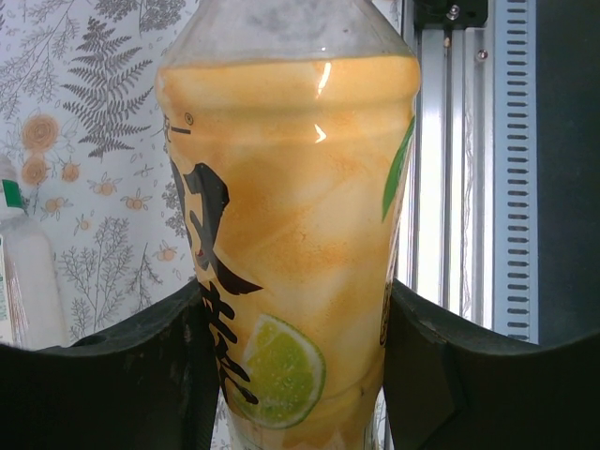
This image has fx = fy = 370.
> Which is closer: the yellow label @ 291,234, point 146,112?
the yellow label @ 291,234
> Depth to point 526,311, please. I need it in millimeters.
about 335 mm
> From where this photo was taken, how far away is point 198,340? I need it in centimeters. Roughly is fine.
about 10 cm
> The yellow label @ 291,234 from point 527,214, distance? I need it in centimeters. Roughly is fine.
about 35 cm
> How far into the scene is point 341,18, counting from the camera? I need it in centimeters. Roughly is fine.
about 7 cm
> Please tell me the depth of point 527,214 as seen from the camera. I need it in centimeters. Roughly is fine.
about 34 cm
